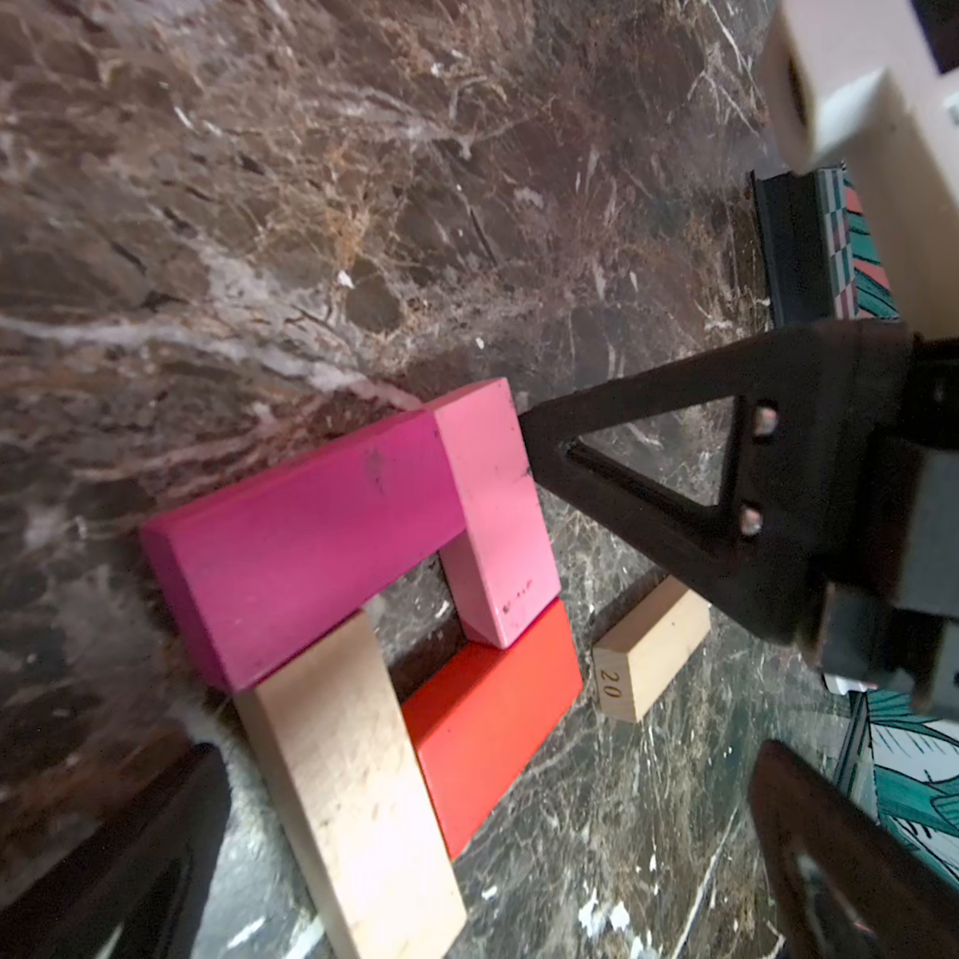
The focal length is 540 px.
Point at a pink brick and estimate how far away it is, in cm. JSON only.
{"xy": [498, 561], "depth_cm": 13.7}
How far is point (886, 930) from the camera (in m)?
0.064
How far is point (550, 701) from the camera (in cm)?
15.0
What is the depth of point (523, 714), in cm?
14.2
